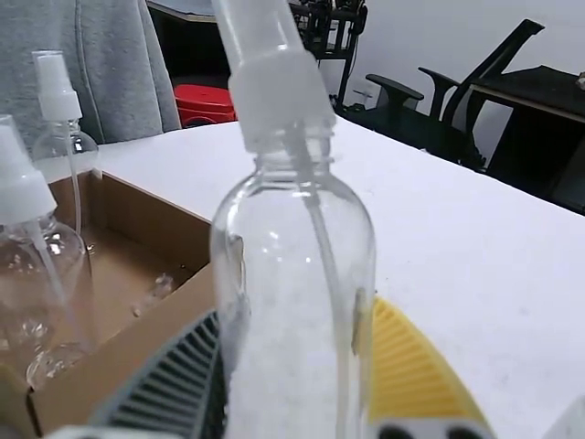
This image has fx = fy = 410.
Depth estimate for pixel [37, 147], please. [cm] 27.1 cm
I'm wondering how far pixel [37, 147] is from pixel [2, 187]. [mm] 127 mm
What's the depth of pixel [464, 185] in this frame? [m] 0.555 m
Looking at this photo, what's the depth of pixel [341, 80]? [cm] 206.9 cm
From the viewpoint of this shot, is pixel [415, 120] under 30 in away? no
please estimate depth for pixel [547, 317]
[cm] 33.9 cm
